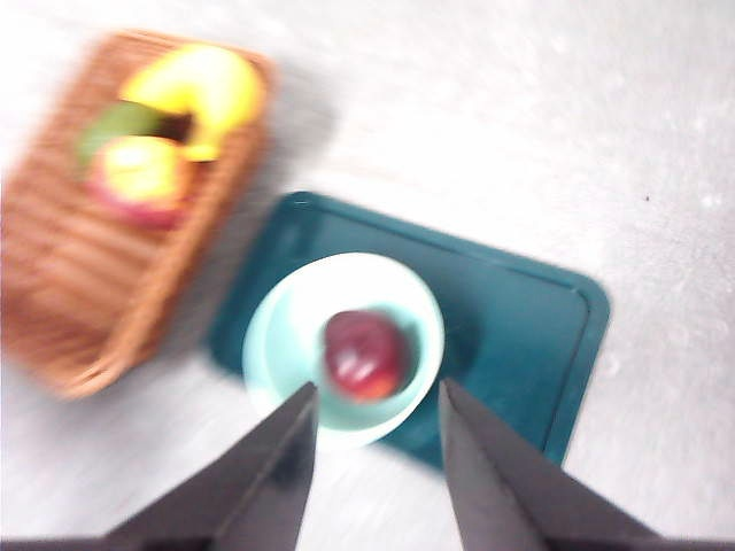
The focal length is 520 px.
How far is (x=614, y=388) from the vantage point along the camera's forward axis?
33.1 centimetres

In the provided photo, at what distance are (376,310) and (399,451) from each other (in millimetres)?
94

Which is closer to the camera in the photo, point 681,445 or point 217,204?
point 681,445

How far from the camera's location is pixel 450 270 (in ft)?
1.245

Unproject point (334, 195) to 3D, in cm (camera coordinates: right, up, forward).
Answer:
(-3.4, 6.4, 42.5)

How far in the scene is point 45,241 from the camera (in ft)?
1.478

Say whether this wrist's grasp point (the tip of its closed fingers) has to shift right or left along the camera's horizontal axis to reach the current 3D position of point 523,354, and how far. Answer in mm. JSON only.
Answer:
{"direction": "right", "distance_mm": 97}

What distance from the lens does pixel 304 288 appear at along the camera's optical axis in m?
0.346

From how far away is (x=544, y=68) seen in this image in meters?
0.426

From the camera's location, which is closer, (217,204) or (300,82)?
(217,204)

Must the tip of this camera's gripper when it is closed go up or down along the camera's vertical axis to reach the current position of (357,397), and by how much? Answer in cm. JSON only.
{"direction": "down", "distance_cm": 4.7}

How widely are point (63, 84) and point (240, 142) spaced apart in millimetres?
288

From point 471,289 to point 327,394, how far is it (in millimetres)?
125

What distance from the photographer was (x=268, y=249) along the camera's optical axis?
1.368ft

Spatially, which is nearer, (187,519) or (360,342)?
(187,519)

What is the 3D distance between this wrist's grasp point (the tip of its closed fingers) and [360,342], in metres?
0.190

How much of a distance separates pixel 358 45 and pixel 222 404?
0.334m

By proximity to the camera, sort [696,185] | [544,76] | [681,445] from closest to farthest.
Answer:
1. [681,445]
2. [696,185]
3. [544,76]

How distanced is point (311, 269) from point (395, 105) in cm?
18.3

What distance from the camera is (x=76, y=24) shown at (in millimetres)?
566

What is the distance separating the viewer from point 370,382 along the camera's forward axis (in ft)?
1.020

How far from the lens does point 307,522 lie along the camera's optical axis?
0.343 meters

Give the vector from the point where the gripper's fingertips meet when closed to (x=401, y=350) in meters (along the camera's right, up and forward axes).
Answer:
(0.014, -0.018, 0.199)

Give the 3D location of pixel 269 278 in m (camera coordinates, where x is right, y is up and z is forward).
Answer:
(-0.085, -0.003, 0.408)

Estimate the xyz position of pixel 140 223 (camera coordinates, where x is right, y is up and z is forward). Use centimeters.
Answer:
(-18.1, 3.9, 39.9)

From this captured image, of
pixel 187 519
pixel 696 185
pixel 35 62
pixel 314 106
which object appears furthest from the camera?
pixel 35 62

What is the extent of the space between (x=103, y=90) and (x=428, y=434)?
0.402 m
